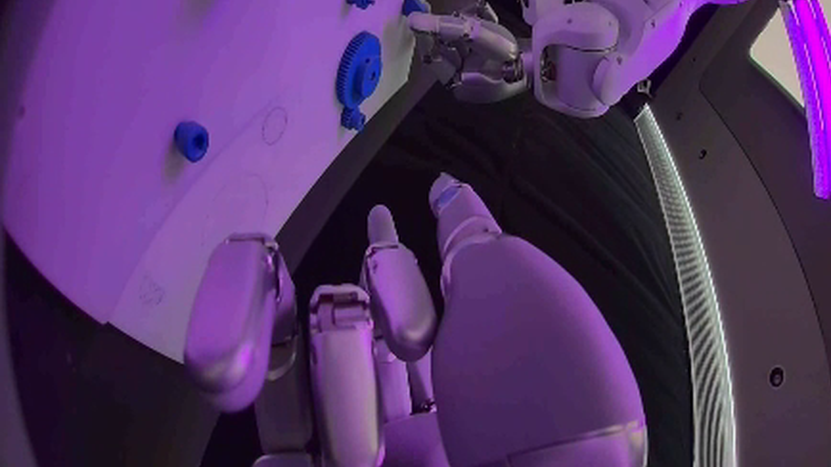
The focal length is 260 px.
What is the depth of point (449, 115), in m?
1.027
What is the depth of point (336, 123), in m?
0.228
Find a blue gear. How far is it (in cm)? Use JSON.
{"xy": [362, 60], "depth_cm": 19.4}
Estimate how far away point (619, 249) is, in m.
1.068
